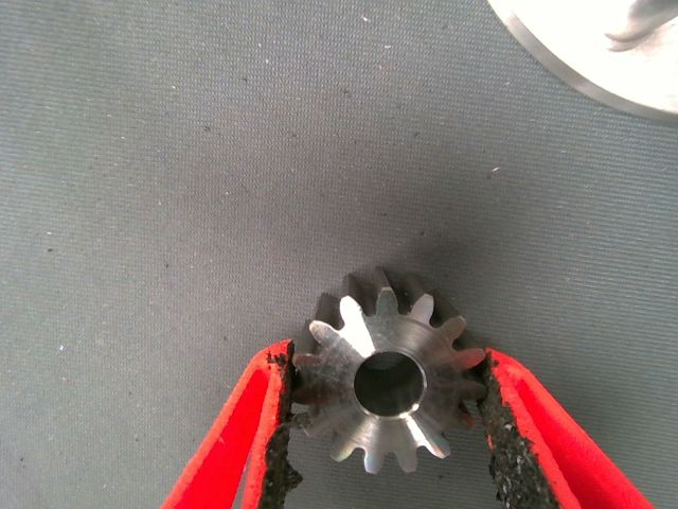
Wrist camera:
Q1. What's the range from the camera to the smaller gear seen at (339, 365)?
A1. 0.086m

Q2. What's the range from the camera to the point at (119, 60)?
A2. 0.106m

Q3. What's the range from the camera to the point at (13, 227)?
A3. 0.112m

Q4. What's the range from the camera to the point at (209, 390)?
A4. 0.119m

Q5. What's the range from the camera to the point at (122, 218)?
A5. 0.112m

